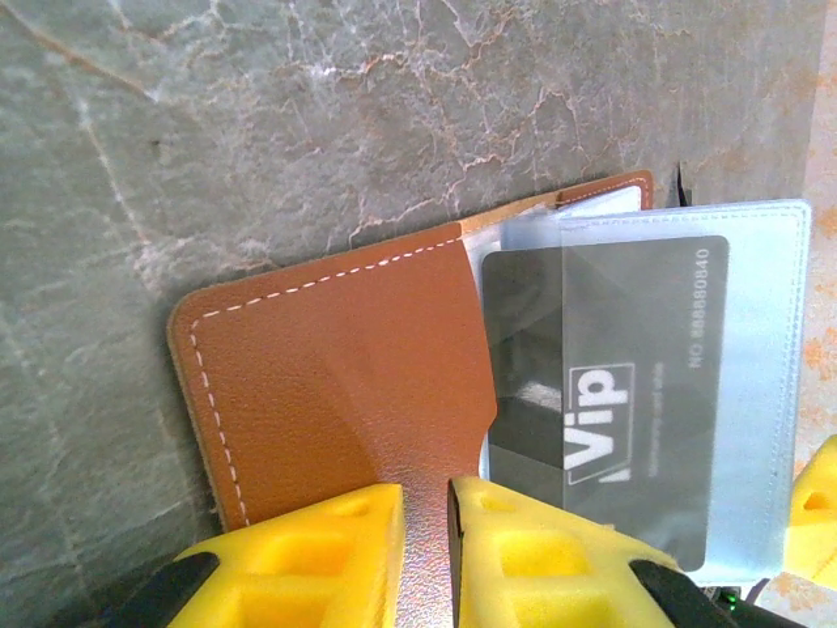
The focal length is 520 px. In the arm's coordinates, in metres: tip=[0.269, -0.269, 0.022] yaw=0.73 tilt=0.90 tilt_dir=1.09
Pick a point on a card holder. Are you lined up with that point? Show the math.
Card holder: at (327, 380)
Where the gripper would land, going straight down: (406, 500)
Error right in the picture: about -0.015 m
Error up in the picture: about 0.025 m
Picture right, in the arm's axes = (cos(yaw), sin(yaw)) = (cos(0.73), sin(0.73)) = (0.745, 0.667)
Picture up, in the arm's axes = (-sin(yaw), cos(yaw)) = (-0.667, 0.745)
Move = error right * picture right + error up * picture up = -0.015 * (0.745, 0.667) + 0.025 * (-0.667, 0.745) = (-0.028, 0.009) m
New position = tip + move = (0.269, -0.269) + (-0.028, 0.009) = (0.241, -0.260) m
Length of the move = sqrt((-0.028)^2 + 0.009^2) = 0.029 m
Lined up (within 0.02 m)? 0.029 >= 0.02, so no
